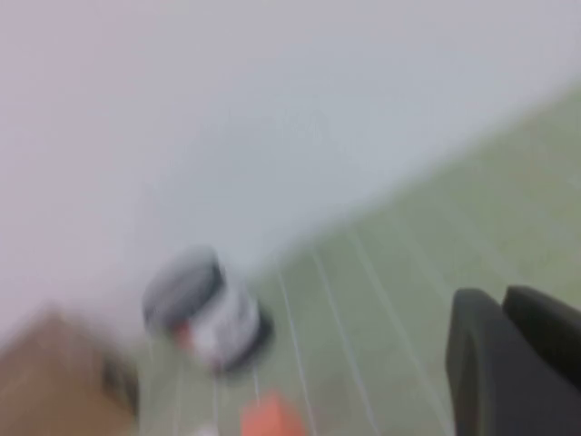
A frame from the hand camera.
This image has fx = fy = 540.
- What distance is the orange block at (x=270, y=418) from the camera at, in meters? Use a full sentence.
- From the lens, the orange block at (x=270, y=418) is about 0.404 meters away.
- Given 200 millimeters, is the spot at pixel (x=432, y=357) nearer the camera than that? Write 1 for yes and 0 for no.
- 0
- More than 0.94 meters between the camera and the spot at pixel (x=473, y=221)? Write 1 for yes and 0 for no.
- 0
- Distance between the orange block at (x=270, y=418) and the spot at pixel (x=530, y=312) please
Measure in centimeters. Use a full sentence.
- The vector from the orange block at (x=270, y=418) to the spot at pixel (x=530, y=312) has a length of 33.2 centimeters.
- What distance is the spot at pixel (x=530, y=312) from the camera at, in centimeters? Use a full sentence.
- The spot at pixel (x=530, y=312) sits 10.2 centimeters from the camera.
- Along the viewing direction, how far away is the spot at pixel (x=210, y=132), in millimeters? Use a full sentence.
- The distance from the camera to the spot at pixel (x=210, y=132) is 578 millimeters.
